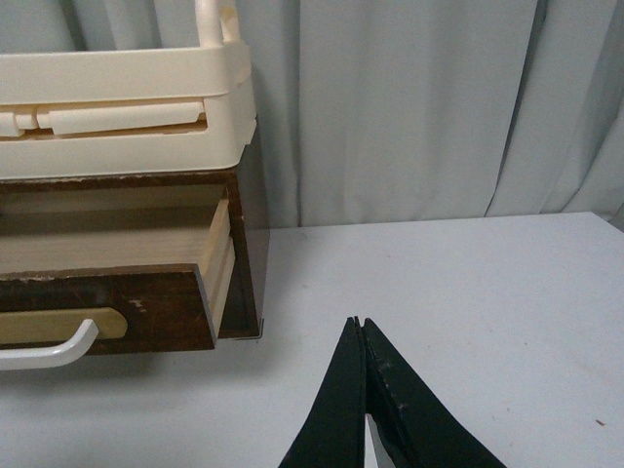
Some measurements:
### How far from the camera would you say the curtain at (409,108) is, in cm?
The depth is 59.5 centimeters.

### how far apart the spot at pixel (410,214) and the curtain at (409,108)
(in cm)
approx 19.6 centimeters

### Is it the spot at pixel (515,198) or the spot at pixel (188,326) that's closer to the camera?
The spot at pixel (188,326), it seems.

